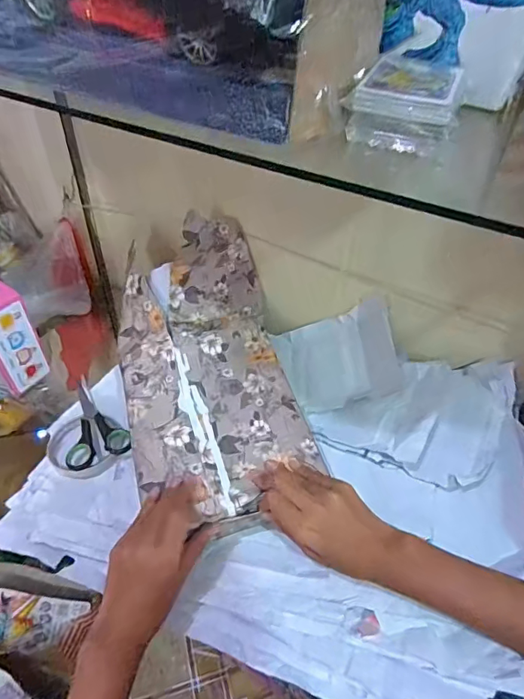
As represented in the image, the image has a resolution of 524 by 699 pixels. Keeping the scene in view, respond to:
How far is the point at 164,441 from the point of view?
499 mm

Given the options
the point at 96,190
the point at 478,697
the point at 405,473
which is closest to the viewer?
the point at 478,697

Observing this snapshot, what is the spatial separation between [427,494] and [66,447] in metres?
0.408

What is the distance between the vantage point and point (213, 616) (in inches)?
17.59

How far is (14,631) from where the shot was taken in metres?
0.974

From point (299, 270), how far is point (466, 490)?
0.320 m

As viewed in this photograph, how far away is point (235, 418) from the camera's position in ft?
1.699

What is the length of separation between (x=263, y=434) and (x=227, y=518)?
0.309 ft

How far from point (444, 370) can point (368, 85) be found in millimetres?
383

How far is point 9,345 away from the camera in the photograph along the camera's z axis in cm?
57.1

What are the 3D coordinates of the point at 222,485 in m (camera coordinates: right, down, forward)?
(-0.039, 0.134, 0.467)

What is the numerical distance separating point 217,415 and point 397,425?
0.206m

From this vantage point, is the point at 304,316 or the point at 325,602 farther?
the point at 304,316

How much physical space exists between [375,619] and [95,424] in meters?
0.368

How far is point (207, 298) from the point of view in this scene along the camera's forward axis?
60.2 cm

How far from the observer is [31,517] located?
19.64 inches

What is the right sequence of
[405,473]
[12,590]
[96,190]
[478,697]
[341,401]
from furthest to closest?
[12,590] > [96,190] > [341,401] > [405,473] > [478,697]

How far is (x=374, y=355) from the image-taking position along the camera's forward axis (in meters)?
0.583

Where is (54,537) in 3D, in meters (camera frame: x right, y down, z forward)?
(-0.214, 0.194, 0.489)

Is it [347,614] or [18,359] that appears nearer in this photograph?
[347,614]

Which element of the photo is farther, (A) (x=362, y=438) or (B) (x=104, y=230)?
(B) (x=104, y=230)

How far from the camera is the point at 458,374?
550 mm

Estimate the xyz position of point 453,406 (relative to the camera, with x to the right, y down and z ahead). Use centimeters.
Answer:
(21.4, 6.3, 53.1)
